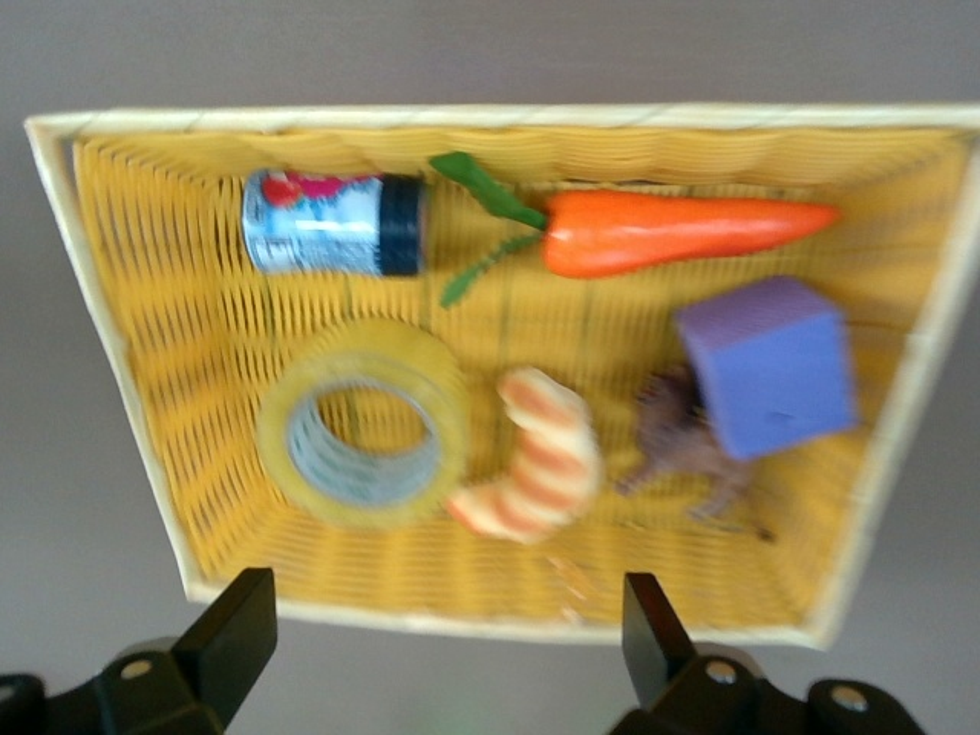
### Pushing the small jar near (x=329, y=225) in a straight line until it touches the croissant near (x=535, y=460): which way does the small jar near (x=329, y=225) travel in the camera's view, left or right?
right

### If this photo were flipped horizontally, which side of the croissant near (x=535, y=460) would the small jar near (x=329, y=225) appear on, right or left?
right

### After a quarter turn clockwise of the image, which of the small jar near (x=329, y=225) or the tape near (x=363, y=421) lies closer to the right edge?
the small jar

